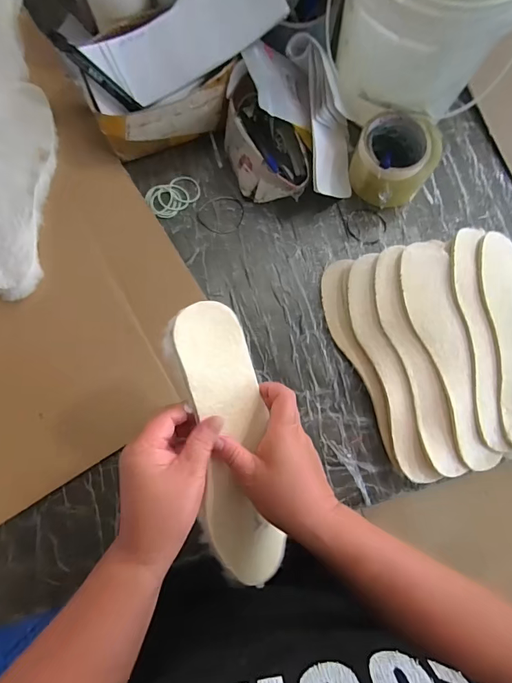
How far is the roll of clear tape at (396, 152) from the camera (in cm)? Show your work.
Opposite edges: (395, 112), (395, 208)
Physical span across the view ≈ 12.6 cm
Span in pixels = 208 − 112 = 96 px
Focal length ≈ 390 px
Distance from the camera = focal length × physical span / span in pixels = 390 × 12.6 / 96 = 51.2 cm
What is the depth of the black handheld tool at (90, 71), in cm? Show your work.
Opposite edges: (48, 33), (136, 111)
Physical span across the view ≈ 14.4 cm
Span in pixels = √((136 − 48)² + (111 − 33)²) = 118 px
Distance from the camera = focal length × physical span / span in pixels = 390 × 14.4 / 118 = 47.6 cm
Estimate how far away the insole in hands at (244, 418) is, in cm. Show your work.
Opposite edges: (200, 302), (257, 588)
Physical span across the view ≈ 27.5 cm
Span in pixels = √((257 − 200)² + (588 − 302)²) = 292 px
Distance from the camera = focal length × physical span / span in pixels = 390 × 27.5 / 292 = 36.7 cm
